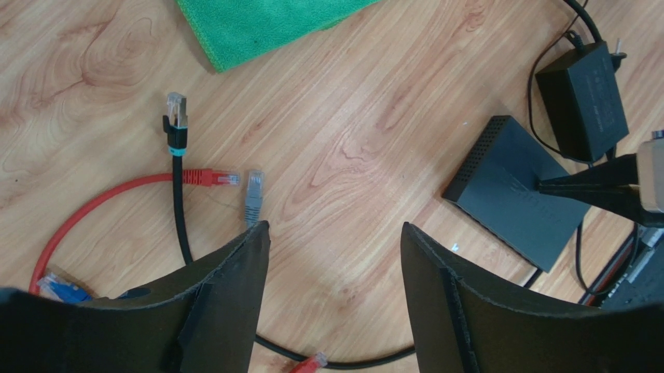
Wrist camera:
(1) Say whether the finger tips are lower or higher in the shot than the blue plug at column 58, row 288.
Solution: Higher.
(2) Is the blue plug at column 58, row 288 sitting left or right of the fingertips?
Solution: Left.
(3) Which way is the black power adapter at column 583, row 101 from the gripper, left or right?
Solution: Right.
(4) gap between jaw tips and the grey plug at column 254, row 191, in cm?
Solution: 14.5 cm.
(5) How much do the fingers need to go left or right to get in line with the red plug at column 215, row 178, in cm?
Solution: Left: 9.6 cm.
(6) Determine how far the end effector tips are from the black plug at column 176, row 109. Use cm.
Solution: 14.7 cm.
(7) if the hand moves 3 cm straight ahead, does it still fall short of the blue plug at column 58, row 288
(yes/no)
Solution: No.
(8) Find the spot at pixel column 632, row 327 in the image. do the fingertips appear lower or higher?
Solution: Higher.
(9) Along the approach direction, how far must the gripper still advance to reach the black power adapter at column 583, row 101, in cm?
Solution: 19.8 cm.
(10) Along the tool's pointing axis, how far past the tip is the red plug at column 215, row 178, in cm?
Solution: 9.5 cm.
